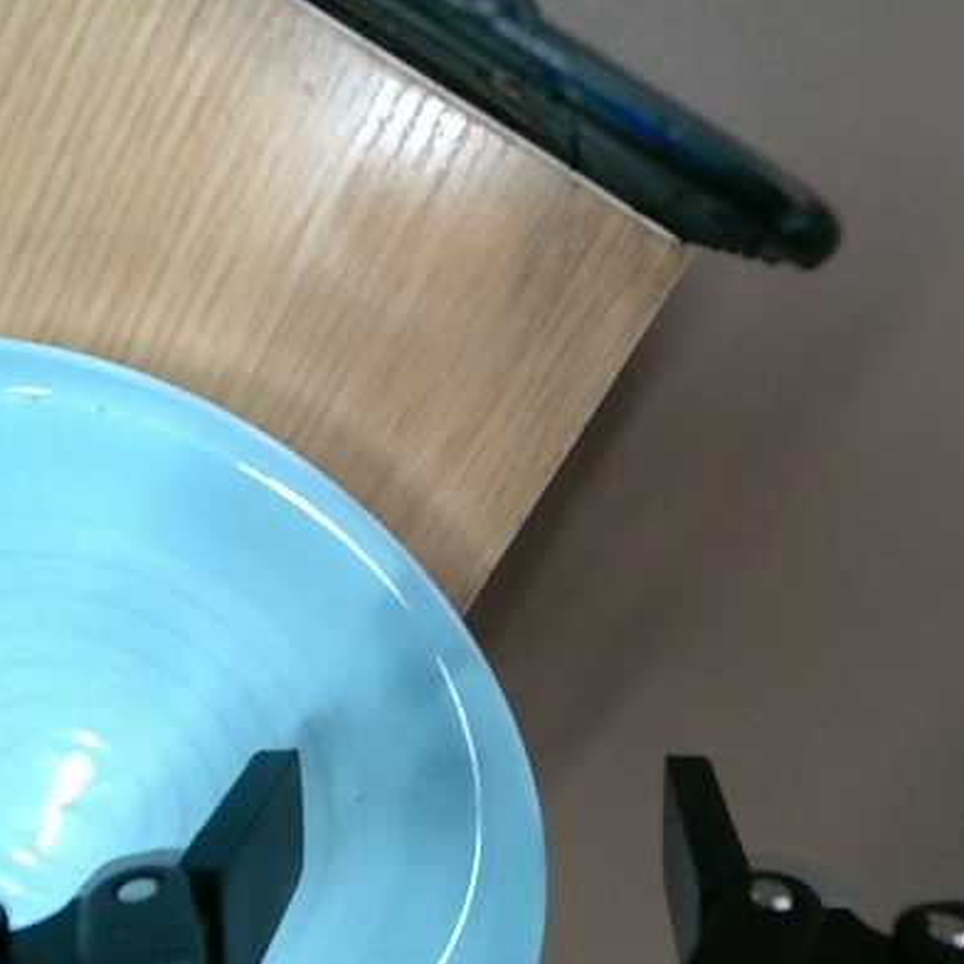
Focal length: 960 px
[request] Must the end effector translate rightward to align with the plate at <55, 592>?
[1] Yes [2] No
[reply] 2
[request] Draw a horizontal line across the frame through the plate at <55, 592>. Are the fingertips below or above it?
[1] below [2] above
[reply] 1
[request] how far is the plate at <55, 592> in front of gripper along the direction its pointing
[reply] 8 mm.
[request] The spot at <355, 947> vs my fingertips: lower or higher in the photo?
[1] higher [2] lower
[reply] 2
